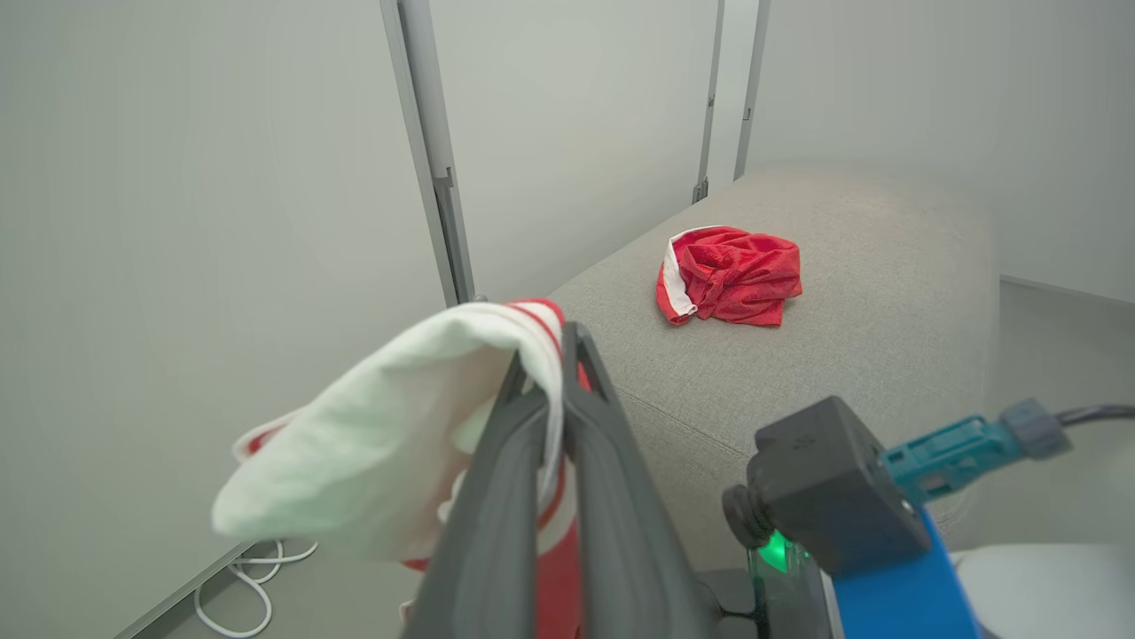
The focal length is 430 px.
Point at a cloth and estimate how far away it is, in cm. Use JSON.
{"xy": [731, 269], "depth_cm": 52.1}
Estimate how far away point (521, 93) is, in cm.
80.5
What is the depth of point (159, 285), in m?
0.472
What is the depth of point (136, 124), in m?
0.417
